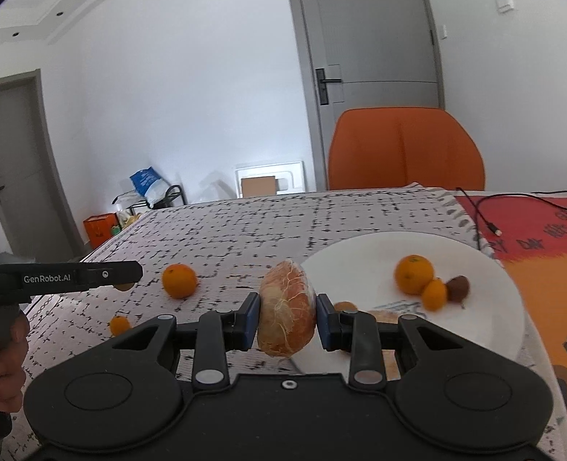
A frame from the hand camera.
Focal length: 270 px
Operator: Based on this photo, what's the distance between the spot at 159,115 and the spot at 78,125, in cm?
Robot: ~102.5 cm
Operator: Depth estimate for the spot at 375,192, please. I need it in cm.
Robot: The spot at 375,192 sits about 48.6 cm away.
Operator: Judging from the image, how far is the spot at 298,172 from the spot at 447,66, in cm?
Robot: I get 118.6 cm.
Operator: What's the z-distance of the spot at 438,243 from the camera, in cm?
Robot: Roughly 24.6 cm.
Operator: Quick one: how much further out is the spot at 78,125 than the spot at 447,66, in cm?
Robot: Approximately 70.8 cm.
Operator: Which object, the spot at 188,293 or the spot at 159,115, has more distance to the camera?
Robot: The spot at 159,115 is deeper.
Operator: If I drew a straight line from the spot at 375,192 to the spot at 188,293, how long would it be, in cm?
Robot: I get 37.2 cm.
